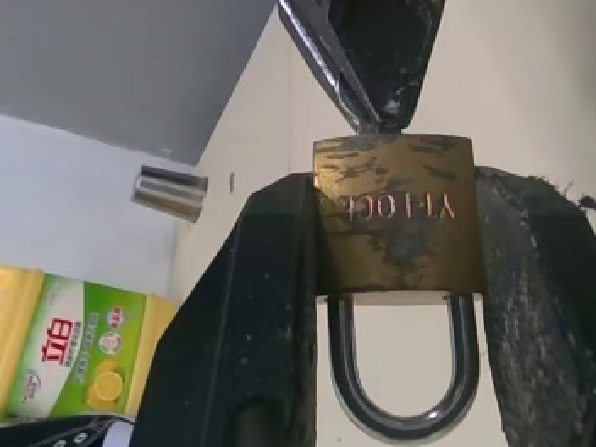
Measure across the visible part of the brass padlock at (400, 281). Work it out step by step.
True size: about 4.4 cm
Edge pixels: (396, 136), (405, 441)
Apparent size = sqrt((405 - 396)^2 + (441 - 136)^2) = 305 px
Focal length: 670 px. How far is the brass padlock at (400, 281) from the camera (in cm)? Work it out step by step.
Distance = focal length * true size / apparent size = 670 * 4.4 / 305 = 9.7 cm
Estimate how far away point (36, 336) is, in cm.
51.8
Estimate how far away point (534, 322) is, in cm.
7.0
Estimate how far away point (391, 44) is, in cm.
10.1
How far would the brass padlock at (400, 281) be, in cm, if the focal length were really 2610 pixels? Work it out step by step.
Distance = focal length * true size / apparent size = 2610 * 4.4 / 305 = 37.7 cm
